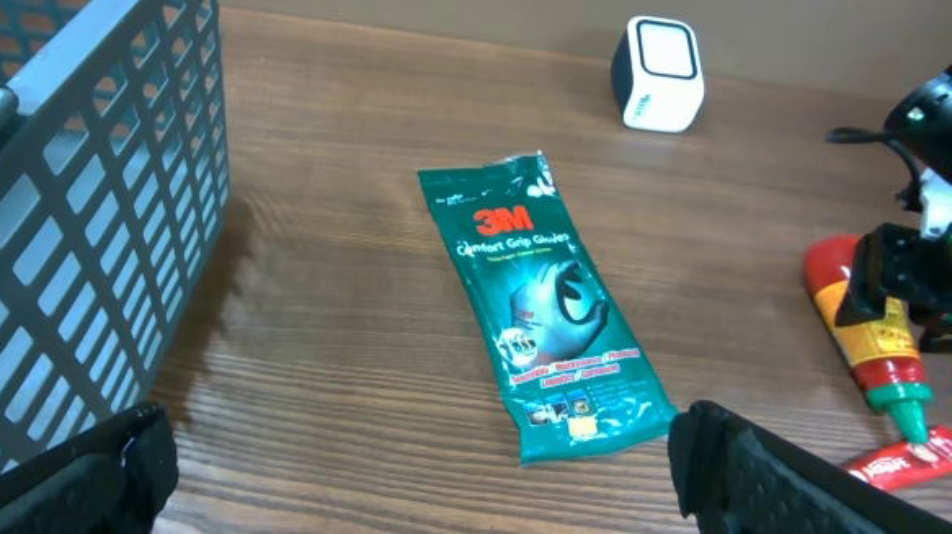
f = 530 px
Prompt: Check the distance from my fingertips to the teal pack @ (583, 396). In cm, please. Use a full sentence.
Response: The Euclidean distance from the gripper fingertips to the teal pack is 33 cm.

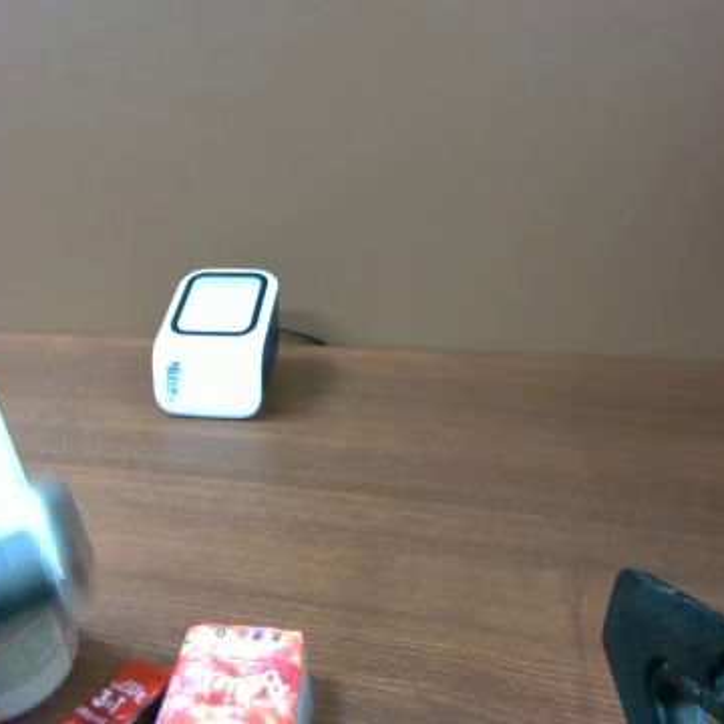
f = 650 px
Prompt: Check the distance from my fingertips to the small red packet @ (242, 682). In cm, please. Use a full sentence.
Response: The Euclidean distance from the gripper fingertips to the small red packet @ (242, 682) is 20 cm.

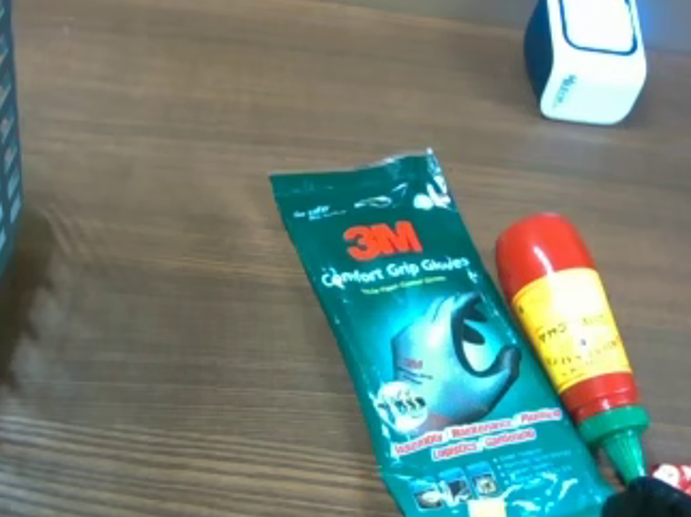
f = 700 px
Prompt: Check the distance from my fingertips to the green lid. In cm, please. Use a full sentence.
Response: The Euclidean distance from the gripper fingertips to the green lid is 38 cm.

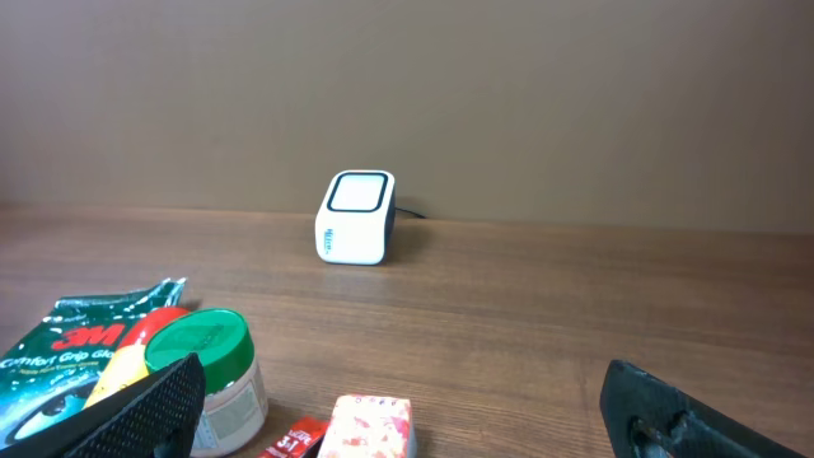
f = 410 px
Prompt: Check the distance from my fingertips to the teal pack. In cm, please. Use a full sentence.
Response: The Euclidean distance from the gripper fingertips to the teal pack is 41 cm.

